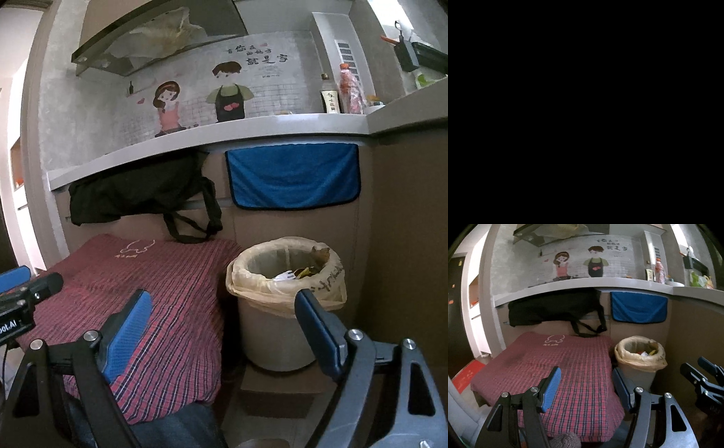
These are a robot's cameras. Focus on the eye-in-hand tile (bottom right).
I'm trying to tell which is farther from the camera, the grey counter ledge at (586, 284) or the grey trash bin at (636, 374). The grey counter ledge
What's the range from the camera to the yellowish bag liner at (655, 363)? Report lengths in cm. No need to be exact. 36 cm
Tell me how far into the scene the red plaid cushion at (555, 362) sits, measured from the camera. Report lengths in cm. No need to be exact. 40 cm
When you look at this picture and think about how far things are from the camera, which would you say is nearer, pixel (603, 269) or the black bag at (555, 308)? The black bag at (555, 308)
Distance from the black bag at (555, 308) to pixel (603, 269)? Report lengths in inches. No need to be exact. 29 in
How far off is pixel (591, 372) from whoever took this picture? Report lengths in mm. 338 mm
